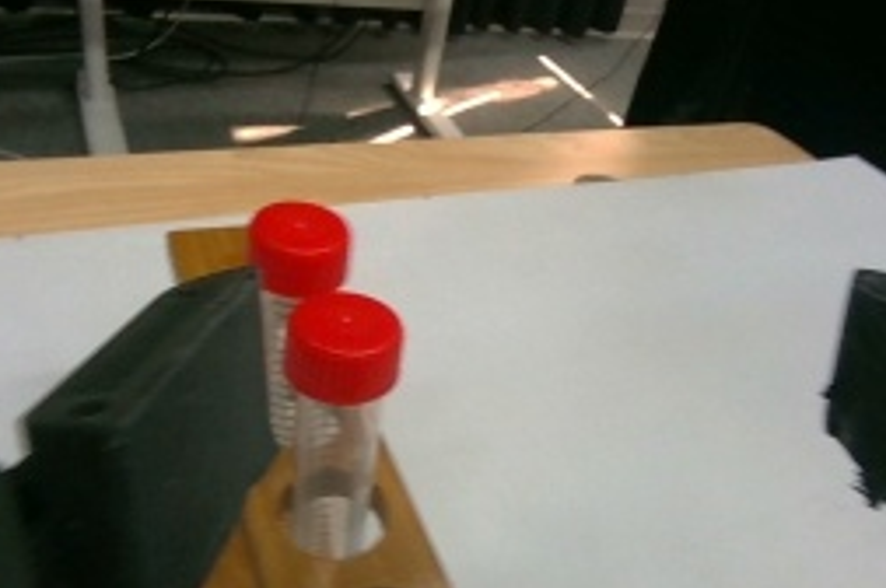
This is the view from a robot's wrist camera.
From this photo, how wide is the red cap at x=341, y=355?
1.9 cm.
